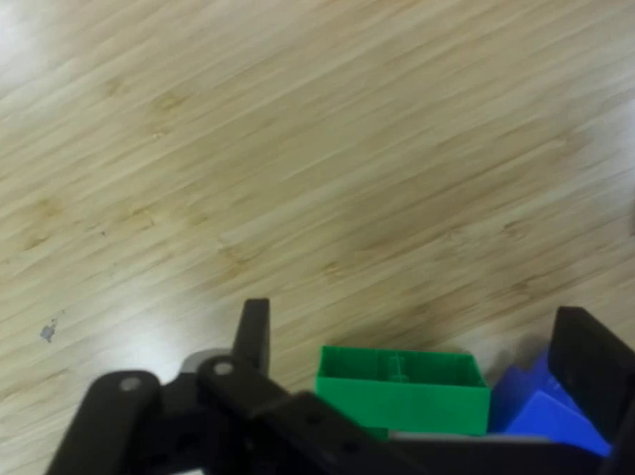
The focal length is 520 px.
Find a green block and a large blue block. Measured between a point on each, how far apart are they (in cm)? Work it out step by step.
Green block: pixel (404, 391), depth ≈ 17.7 cm
Large blue block: pixel (534, 409), depth ≈ 18.0 cm
Difference in the image plane ≈ 4.6 cm
Depth difference = 18.0 - 17.7 = 0.3 cm
Total distance = √(difference in the image plane² + depth difference²) = √(4.6² + 0.3²) = 4.6 cm
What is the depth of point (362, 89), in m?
0.204
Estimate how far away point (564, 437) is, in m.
0.181
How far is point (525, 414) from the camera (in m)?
0.180
